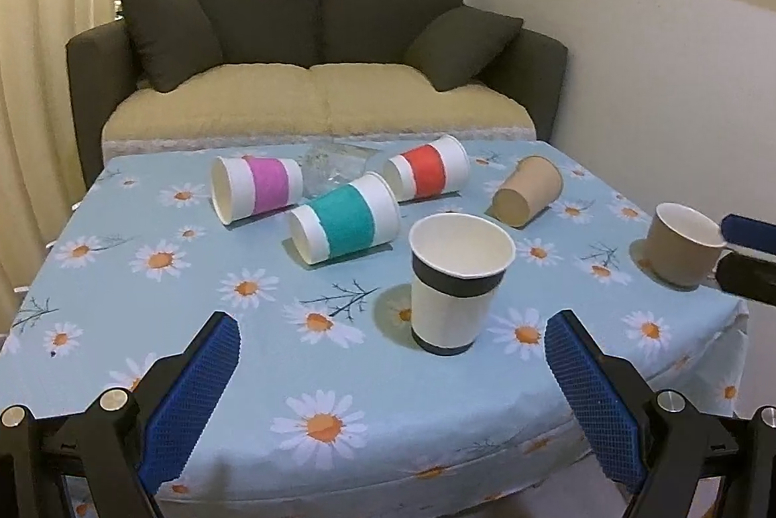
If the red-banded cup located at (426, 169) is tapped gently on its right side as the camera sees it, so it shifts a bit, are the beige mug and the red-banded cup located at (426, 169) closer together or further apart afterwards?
Further apart.
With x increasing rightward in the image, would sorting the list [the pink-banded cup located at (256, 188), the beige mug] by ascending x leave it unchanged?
Yes.
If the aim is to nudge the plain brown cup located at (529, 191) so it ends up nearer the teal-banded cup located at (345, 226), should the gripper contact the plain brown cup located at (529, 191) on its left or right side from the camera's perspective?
Right.
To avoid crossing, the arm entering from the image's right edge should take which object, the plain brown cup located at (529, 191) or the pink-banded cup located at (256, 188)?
The plain brown cup.
